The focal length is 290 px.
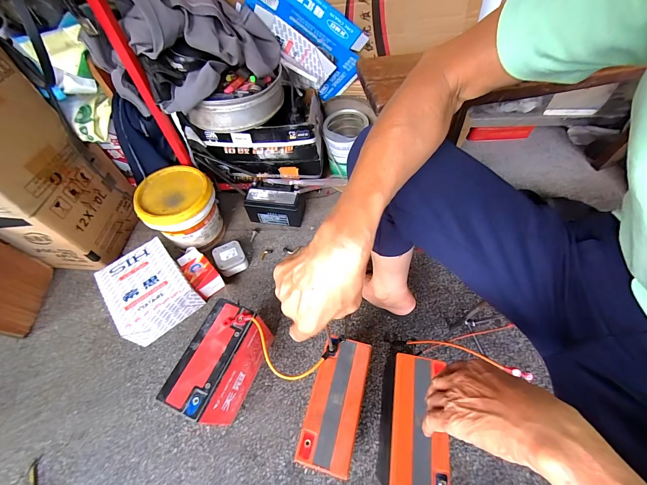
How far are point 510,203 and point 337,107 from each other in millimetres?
620

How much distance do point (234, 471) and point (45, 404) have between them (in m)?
0.419

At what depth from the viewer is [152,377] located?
60.7 centimetres

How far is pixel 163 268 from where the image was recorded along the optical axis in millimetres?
648

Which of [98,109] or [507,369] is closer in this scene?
[507,369]

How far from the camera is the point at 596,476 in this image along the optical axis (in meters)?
0.174

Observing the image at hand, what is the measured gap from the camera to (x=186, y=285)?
24.63 inches

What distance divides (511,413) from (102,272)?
2.566 feet

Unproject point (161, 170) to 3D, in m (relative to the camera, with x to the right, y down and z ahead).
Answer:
(-0.402, -0.179, 0.708)

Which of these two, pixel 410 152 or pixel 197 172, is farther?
pixel 197 172

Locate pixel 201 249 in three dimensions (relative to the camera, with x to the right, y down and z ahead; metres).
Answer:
(-0.320, 0.018, 0.750)

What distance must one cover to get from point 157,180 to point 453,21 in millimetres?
720

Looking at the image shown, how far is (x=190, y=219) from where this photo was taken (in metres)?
0.654

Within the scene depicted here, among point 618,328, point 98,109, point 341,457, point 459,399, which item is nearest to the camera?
point 459,399

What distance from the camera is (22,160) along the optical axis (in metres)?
0.520

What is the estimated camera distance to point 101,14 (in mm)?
470

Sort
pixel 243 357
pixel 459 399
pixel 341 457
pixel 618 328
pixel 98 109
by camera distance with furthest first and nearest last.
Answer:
pixel 98 109 > pixel 243 357 > pixel 341 457 > pixel 618 328 > pixel 459 399

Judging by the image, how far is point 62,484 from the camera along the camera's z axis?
0.513 metres

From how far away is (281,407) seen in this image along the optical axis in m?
0.571

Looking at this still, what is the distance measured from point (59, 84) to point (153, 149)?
0.607ft

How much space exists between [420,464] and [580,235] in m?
0.363

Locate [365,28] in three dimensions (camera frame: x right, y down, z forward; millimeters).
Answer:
(87, -442, 590)

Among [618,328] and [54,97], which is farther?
[54,97]
